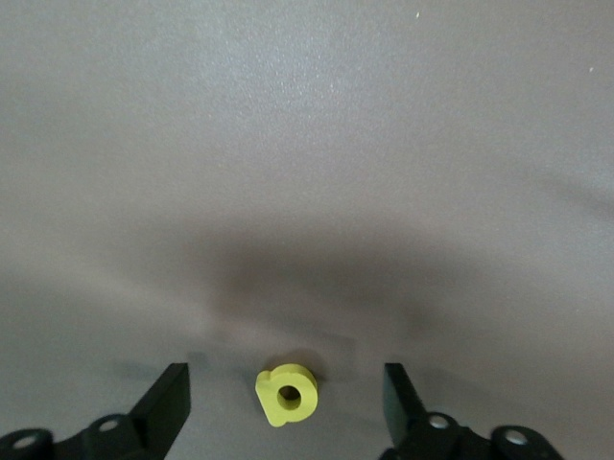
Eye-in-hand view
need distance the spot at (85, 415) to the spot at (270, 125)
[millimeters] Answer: Roughly 157mm in a straight line.
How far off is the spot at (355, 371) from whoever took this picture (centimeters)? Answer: 16.7cm.
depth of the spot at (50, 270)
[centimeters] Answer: About 15.8cm from the camera.
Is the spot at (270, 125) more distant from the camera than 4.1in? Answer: yes
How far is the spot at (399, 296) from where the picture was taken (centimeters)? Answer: It's roughly 16.1cm from the lens.
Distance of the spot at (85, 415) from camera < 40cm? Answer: yes
